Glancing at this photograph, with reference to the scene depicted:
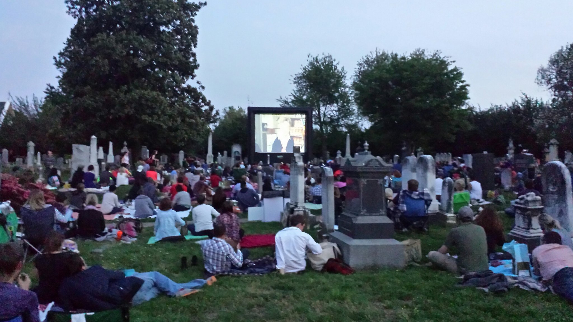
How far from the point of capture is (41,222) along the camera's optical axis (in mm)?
8578

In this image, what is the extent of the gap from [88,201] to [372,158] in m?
6.15

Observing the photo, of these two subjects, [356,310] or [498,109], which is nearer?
[356,310]

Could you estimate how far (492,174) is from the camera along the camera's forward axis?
18.1 metres

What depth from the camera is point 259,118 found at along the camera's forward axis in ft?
97.6

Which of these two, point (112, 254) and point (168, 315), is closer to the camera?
point (168, 315)

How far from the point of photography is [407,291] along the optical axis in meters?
6.45

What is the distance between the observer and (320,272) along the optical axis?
761cm

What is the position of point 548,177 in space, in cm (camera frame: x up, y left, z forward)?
(-31, -494, 947)

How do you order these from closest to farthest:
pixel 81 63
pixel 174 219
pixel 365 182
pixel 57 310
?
pixel 57 310 → pixel 365 182 → pixel 174 219 → pixel 81 63

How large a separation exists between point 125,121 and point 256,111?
761cm

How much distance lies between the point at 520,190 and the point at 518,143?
28394 millimetres

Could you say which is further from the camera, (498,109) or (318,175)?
(498,109)

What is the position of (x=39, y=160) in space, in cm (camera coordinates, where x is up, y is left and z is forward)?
(3, 1585, 3219)

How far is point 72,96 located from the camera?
1201 inches

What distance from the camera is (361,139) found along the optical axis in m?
48.9

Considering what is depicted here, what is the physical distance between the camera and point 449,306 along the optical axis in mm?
5879

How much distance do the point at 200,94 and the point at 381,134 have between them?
1736 centimetres

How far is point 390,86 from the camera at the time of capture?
4041cm

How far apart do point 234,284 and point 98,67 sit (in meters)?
24.2

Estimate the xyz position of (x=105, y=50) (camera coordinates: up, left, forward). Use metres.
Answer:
(6.19, 10.12, 28.00)

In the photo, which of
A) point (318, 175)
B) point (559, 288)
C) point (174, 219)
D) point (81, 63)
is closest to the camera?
point (559, 288)

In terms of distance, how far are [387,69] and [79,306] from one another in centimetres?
3831
